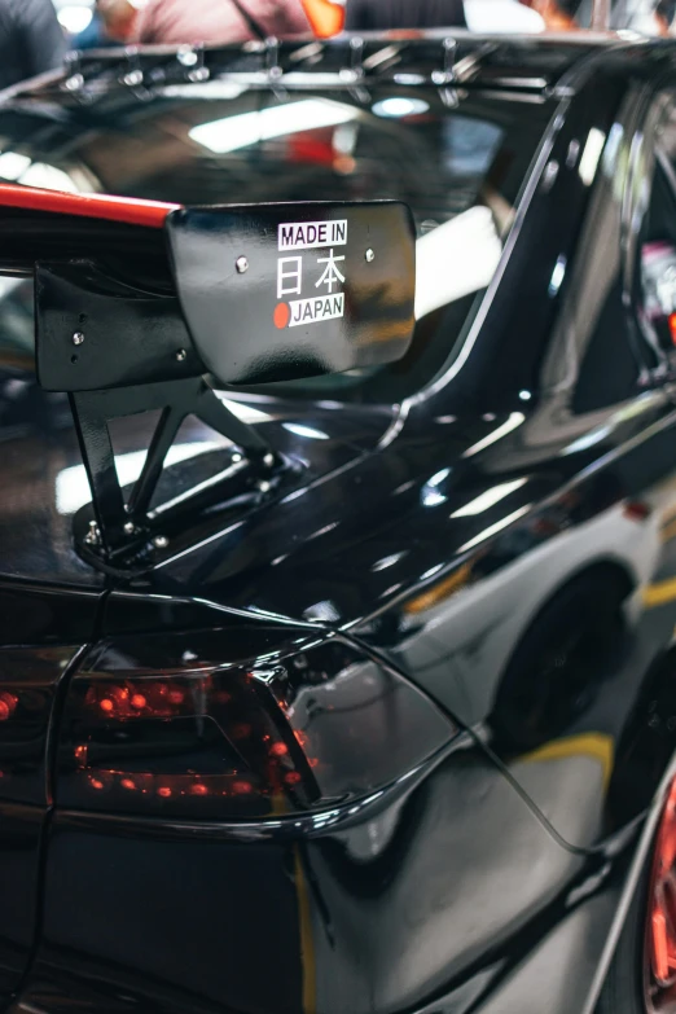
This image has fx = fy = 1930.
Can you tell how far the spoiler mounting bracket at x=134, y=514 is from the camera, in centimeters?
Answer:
Roughly 188.0 cm.
